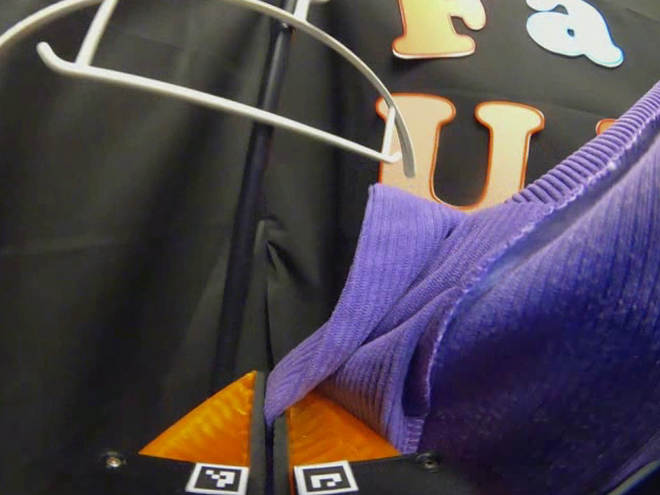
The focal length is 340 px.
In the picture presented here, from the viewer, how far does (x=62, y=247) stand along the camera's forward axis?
1.111 feet

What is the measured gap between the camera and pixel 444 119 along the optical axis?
0.624 metres

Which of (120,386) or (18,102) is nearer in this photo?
(18,102)

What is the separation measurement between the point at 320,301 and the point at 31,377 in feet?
2.185

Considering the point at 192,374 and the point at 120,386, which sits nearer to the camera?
the point at 120,386

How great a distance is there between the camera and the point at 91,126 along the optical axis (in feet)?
1.129

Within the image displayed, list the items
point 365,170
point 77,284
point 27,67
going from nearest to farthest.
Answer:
point 27,67 < point 77,284 < point 365,170

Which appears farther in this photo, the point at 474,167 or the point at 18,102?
the point at 474,167

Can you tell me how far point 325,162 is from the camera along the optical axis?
2.690 ft

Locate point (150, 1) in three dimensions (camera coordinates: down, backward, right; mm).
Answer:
(-467, -358, -280)

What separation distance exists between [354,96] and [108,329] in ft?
2.483

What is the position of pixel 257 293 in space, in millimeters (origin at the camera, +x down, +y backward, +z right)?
(122, -748, -162)

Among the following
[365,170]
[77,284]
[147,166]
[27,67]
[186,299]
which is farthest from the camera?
[365,170]

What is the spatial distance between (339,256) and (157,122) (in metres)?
0.548

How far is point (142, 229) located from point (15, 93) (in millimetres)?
309

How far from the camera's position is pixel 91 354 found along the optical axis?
0.388 meters

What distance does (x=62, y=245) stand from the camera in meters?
0.338

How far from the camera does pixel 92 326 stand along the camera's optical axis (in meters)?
0.391

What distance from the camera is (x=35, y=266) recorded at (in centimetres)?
30.1

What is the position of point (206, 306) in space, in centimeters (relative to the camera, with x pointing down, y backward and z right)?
(14.2, -64.9, -24.8)

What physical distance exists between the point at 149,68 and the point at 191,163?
21.4 cm

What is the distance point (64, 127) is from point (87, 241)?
0.182 meters

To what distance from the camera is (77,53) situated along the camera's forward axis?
0.280 metres
